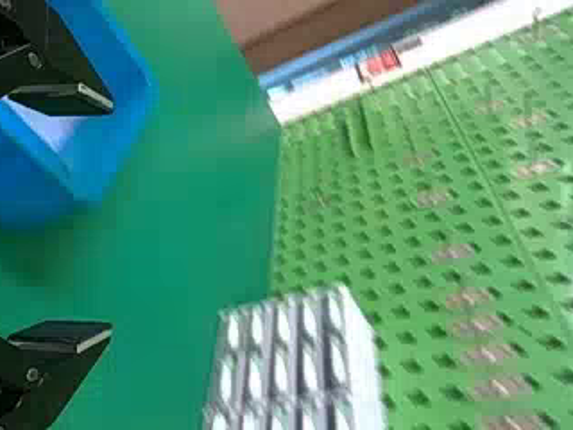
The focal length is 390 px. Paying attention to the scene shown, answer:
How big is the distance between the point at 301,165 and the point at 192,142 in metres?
0.45

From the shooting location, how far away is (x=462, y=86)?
3.464 feet

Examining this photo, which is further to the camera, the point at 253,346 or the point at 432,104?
the point at 432,104

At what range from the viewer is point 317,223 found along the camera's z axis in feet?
3.09

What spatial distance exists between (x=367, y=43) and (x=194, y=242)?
7.891ft

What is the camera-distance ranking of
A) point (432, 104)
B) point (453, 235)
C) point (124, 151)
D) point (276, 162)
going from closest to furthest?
1. point (124, 151)
2. point (453, 235)
3. point (432, 104)
4. point (276, 162)

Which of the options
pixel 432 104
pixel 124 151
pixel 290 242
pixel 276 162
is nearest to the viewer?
pixel 124 151

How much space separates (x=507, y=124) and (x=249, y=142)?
24.39 inches

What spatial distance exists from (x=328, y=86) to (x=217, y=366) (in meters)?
1.33

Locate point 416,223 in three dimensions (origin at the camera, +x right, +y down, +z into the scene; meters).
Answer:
(0.270, 0.017, 0.808)

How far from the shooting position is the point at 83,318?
41.6cm

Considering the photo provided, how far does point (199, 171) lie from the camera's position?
741 millimetres

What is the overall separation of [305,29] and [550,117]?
200.1 cm

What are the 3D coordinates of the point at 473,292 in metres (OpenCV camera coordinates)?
(0.317, 0.132, 0.654)

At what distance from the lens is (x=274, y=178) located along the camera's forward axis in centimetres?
113.3

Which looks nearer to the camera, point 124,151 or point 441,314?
point 124,151

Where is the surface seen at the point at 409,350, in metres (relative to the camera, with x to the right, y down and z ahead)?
(0.202, 0.223, 0.636)

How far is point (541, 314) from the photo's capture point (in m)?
0.59

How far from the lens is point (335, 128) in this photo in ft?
3.93

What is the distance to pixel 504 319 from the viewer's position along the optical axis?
603mm

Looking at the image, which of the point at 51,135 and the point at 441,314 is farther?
the point at 441,314

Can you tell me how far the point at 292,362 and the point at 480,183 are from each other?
0.55 meters

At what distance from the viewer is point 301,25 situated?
250.8cm
